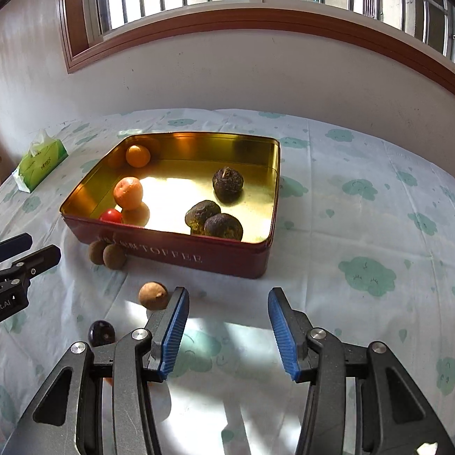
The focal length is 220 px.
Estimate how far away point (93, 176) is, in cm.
24.0
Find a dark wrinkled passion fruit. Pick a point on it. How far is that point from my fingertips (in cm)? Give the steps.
Where the fingertips would meet: pixel (230, 296), depth ≈ 12.9 cm
Dark wrinkled passion fruit: pixel (226, 226), depth ≈ 19.6 cm
Ahead = object depth − fingertip depth = 19.6 − 12.9 = 6.7 cm
Right of the fingertips ≈ -0.3 cm
Down from the fingertips ≈ -4.6 cm
Distance = √(ahead² + right² + down²) = √(6.7² + (-0.3)² + (-4.6)²) = 8.1 cm
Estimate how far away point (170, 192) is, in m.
0.27
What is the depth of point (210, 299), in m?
0.18
